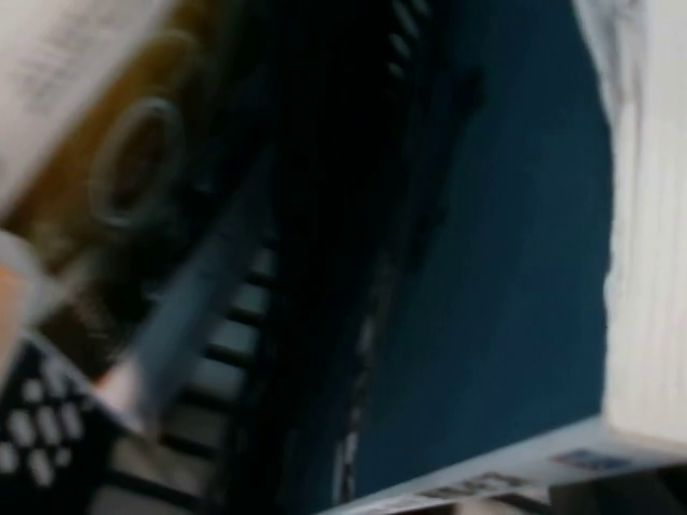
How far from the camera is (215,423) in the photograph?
32.3 centimetres

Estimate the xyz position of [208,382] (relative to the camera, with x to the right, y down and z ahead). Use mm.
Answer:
(-67, 56, 331)

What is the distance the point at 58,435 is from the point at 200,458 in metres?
0.067

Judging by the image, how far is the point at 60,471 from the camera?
287 millimetres

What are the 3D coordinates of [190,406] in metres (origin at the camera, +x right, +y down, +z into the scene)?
(-0.075, 0.067, 0.325)

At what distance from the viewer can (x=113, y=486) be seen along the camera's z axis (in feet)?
1.009

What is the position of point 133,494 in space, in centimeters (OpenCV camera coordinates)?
(-9.7, 10.4, 30.7)

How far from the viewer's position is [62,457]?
28.6 centimetres

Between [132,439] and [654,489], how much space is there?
0.910 ft

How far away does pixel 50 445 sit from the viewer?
0.276 m

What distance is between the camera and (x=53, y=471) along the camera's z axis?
0.925 feet

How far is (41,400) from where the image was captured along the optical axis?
0.261 meters

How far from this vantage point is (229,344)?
13.34 inches

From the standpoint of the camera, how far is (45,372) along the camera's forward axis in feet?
0.852
